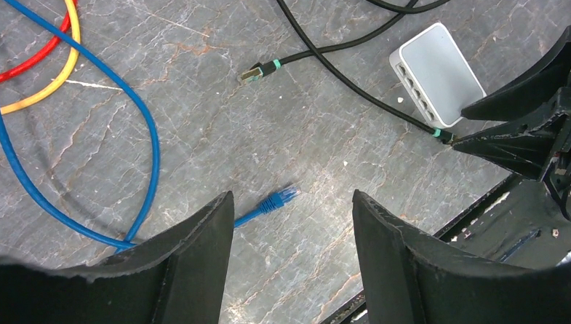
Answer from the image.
* **the point at (360, 207) distance from lens:** 13 centimeters
* **the point at (58, 107) distance from lens:** 29 centimeters
* **the point at (224, 271) distance from lens:** 13 centimeters
* **the point at (283, 65) distance from lens:** 33 centimeters
* **the point at (438, 191) distance from lens:** 35 centimeters
